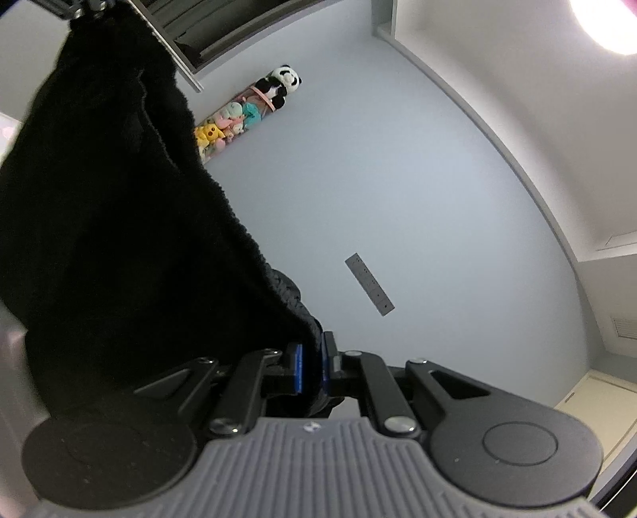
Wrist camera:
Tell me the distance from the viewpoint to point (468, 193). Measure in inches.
65.8

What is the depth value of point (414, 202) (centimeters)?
172.4

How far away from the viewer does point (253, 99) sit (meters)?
1.745

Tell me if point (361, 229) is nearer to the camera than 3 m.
Yes.

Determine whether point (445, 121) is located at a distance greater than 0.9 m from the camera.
Yes.

